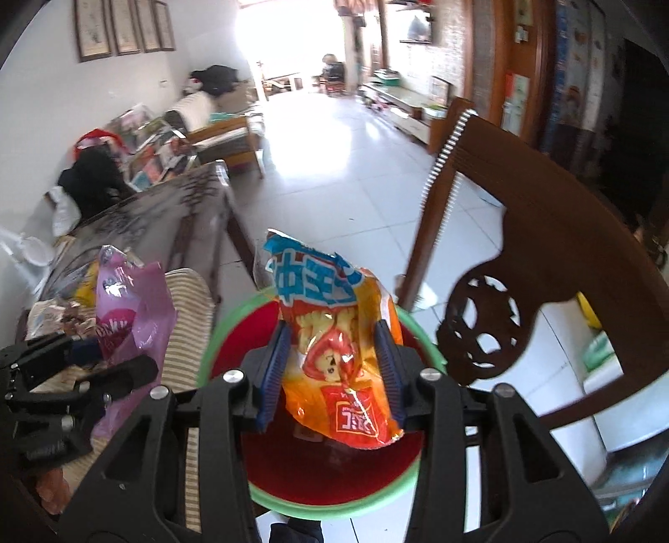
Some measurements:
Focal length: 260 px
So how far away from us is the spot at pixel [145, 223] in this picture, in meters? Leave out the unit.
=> 0.526
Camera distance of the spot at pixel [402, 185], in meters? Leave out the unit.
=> 1.810
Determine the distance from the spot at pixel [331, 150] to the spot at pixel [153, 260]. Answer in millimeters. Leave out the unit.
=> 2236
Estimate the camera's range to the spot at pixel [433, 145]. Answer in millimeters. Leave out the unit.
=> 2082
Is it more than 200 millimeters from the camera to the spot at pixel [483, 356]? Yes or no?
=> yes
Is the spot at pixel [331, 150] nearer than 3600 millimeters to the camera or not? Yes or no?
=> yes
